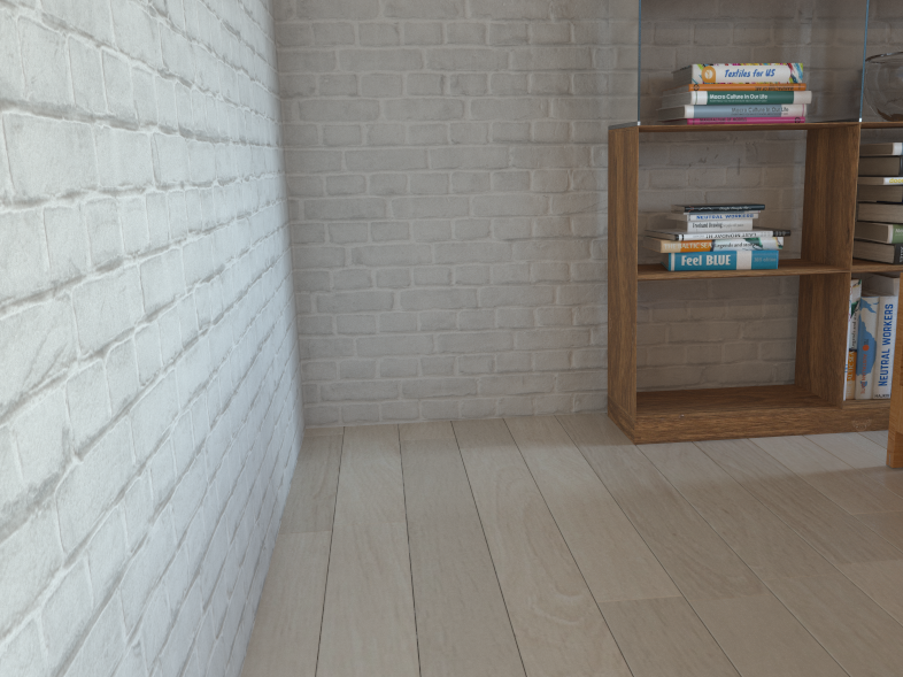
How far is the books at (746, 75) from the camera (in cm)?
300.2
